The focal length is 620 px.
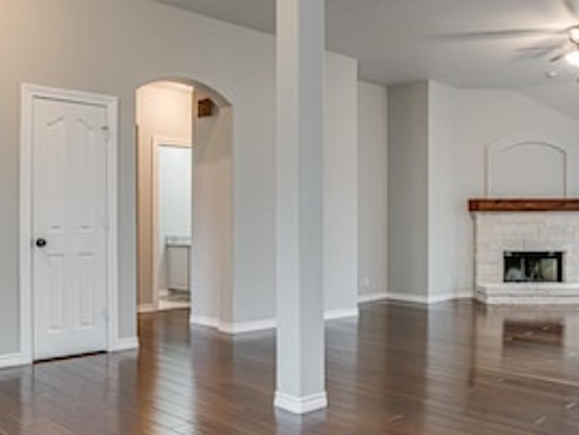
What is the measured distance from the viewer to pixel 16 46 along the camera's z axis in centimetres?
491

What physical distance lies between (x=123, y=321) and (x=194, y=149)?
2153 millimetres

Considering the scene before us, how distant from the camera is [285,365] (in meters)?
3.79

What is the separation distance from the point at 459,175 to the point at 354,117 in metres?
2.33

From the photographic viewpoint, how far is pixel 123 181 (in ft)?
18.0

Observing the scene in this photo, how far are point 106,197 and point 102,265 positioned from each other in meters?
0.59

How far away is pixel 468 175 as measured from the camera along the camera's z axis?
9.27 metres

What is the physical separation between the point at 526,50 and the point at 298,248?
484cm

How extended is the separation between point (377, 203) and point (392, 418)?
18.5 feet

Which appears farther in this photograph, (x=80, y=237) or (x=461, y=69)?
(x=461, y=69)

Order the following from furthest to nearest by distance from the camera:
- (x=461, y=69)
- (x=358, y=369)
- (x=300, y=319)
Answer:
1. (x=461, y=69)
2. (x=358, y=369)
3. (x=300, y=319)

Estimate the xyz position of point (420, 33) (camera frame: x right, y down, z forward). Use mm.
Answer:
(1389, -1936, 6505)

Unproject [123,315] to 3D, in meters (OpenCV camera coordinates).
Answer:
(-1.45, 0.86, 5.47)

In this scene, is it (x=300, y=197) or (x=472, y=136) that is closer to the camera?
(x=300, y=197)

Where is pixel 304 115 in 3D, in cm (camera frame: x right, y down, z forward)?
(9, -61, 369)

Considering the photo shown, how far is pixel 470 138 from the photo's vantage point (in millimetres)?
9276

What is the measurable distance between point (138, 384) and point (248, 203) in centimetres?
243

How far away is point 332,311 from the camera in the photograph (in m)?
7.33

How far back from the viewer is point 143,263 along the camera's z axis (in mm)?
7879

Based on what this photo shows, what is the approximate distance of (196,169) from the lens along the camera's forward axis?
6722 mm

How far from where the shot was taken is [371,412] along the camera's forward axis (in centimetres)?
369

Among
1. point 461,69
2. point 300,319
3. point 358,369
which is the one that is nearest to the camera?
point 300,319

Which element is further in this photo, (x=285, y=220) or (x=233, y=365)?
(x=233, y=365)
